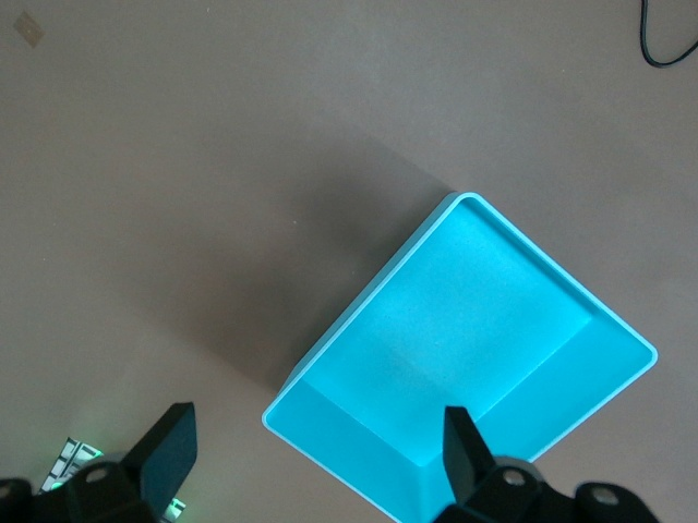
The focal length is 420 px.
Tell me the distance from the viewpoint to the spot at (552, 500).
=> 10.3 cm
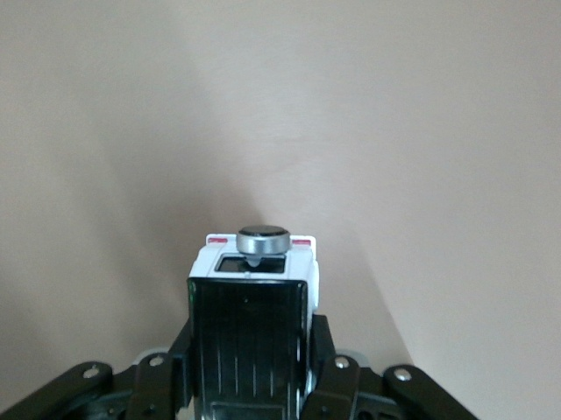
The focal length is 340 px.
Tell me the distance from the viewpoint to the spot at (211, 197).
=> 25.7 cm
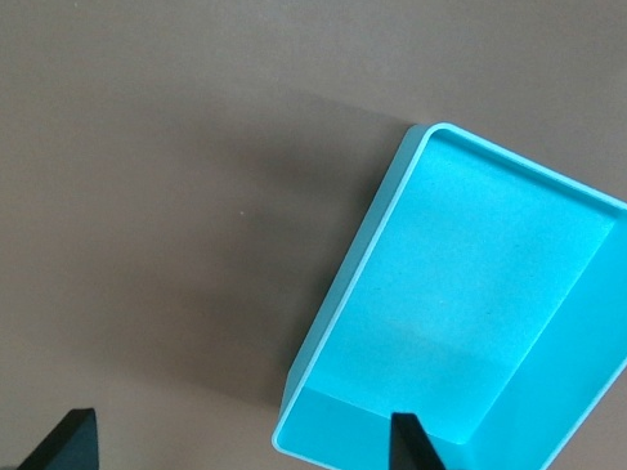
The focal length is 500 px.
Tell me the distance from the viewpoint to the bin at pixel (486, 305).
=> 51.6 cm
